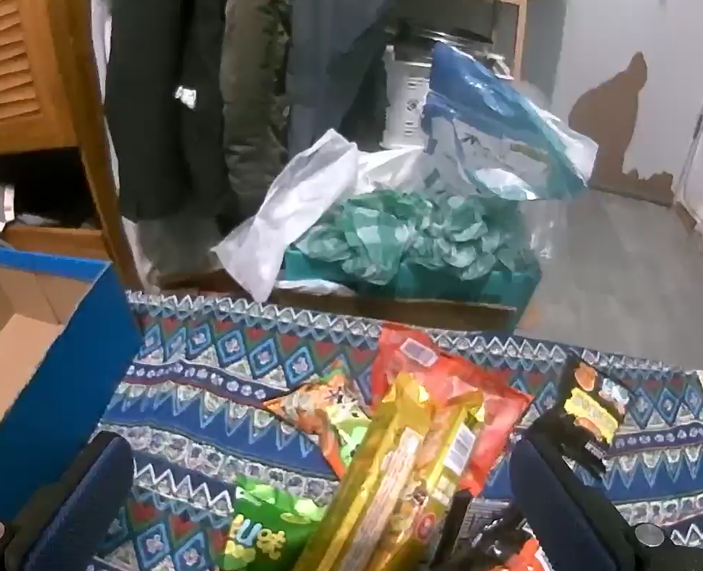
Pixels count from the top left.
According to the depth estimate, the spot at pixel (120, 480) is 0.087 m from the camera.
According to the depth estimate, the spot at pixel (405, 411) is 0.314 m from the camera.
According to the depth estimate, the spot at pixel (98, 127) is 0.745 m from the camera.
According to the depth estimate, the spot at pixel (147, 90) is 0.566 m from the camera.
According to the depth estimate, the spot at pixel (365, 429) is 0.329 m from the camera.
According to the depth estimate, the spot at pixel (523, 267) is 0.559 m from the camera.
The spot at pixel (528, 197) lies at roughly 0.464 m from the camera.
